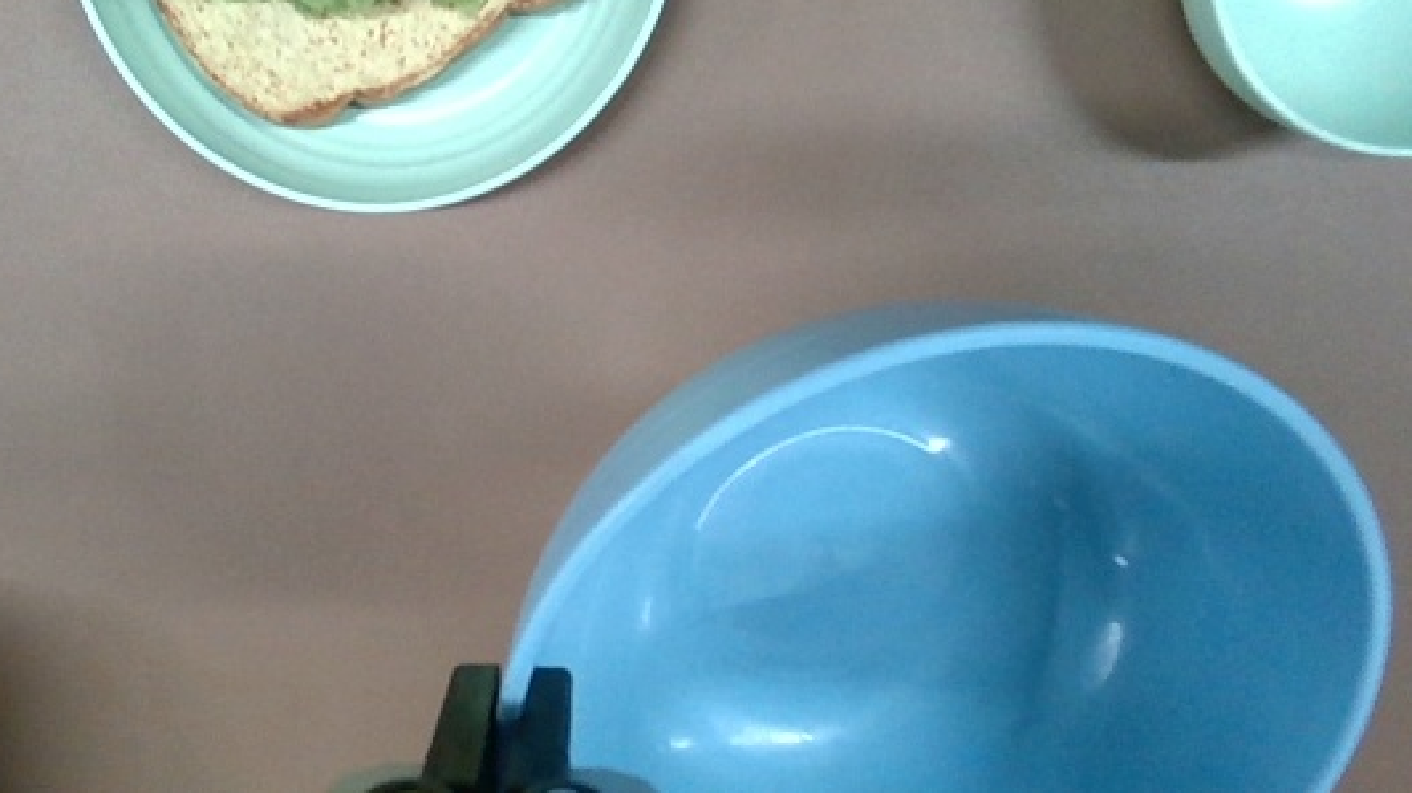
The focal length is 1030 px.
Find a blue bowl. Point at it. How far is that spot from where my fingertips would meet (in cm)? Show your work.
Where the fingertips would meet: at (509, 763), depth ≈ 16.4 cm
Blue bowl: at (993, 595), depth ≈ 19.4 cm
Ahead = object depth - fingertip depth = 19.4 - 16.4 = 3.0 cm
Right of the fingertips ≈ 9.0 cm
Down from the fingertips ≈ -2.0 cm
Distance = sqrt(ahead^2 + right^2 + down^2) = sqrt(3.0^2 + 9.0^2 + (-2.0)^2) = 9.7 cm
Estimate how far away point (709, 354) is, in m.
0.38
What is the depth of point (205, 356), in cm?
38.6
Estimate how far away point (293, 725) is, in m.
0.42
